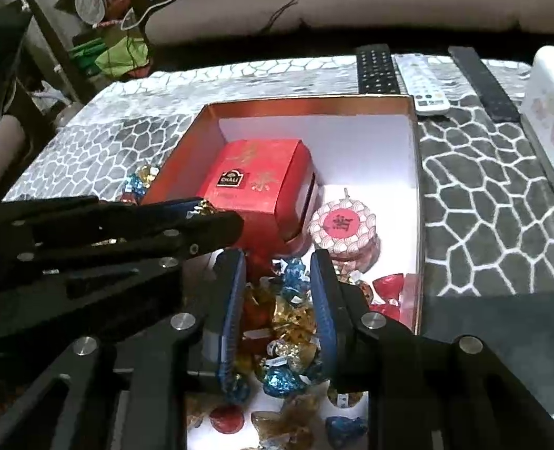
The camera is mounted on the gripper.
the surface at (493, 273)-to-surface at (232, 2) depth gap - 65 centimeters
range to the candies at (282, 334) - 20 centimeters
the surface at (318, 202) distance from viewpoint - 27 centimeters
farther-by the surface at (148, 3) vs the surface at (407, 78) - 61 centimeters
